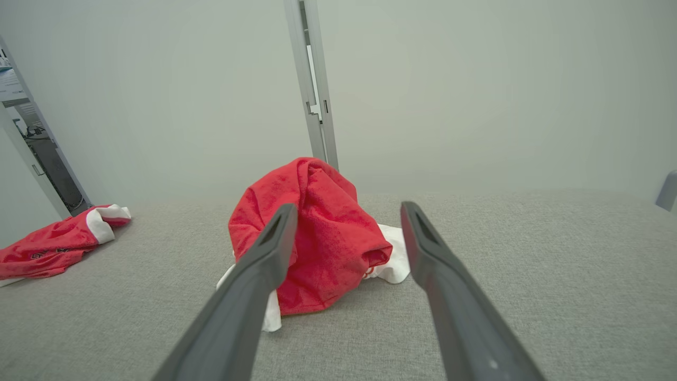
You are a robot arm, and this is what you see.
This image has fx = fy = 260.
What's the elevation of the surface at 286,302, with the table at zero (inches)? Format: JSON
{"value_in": 0.6}

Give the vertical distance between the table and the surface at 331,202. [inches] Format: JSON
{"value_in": 3.9}

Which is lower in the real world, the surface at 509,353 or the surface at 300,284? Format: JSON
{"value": "surface at 300,284"}

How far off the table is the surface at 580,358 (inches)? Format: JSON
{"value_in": 0.0}

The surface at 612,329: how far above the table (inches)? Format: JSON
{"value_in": 0.0}

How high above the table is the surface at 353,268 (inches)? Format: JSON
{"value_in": 2.0}

